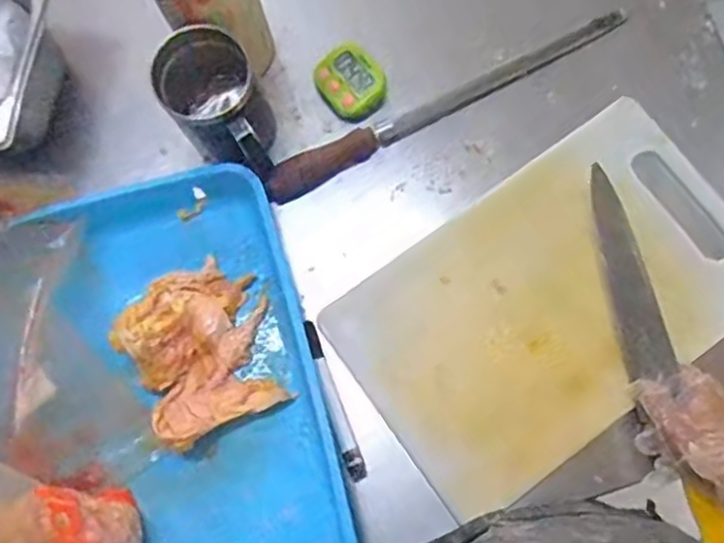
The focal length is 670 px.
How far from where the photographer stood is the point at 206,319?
2.045ft

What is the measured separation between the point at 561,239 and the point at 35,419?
514mm

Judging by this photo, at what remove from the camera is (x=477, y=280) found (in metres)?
0.652

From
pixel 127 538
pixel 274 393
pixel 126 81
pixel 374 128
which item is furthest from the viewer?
pixel 126 81

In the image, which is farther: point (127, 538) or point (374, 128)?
point (374, 128)

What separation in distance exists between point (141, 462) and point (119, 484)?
2.5 cm

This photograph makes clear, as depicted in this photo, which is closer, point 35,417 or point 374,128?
point 35,417

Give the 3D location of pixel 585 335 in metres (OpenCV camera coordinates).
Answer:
(0.215, 0.061, 0.631)

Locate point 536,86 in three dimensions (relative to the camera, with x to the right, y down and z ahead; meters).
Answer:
(0.187, -0.197, 0.723)

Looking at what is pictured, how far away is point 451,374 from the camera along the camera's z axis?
2.043 feet

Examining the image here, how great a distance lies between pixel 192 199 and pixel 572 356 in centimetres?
39.5

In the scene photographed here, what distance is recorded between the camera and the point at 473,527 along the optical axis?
0.516m

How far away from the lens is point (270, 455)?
23.95 inches

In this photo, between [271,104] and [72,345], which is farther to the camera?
[271,104]

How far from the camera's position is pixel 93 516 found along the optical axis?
21.02 inches

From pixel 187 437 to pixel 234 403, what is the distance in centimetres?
4.9

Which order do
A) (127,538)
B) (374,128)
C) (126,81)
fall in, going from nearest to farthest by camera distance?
1. (127,538)
2. (374,128)
3. (126,81)

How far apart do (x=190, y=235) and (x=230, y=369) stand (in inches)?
5.63

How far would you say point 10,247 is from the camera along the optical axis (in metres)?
0.623

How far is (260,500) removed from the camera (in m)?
0.603

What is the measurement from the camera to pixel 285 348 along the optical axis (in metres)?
0.631

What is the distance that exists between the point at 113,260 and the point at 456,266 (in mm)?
326

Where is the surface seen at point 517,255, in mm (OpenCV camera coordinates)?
(154, -16, 661)
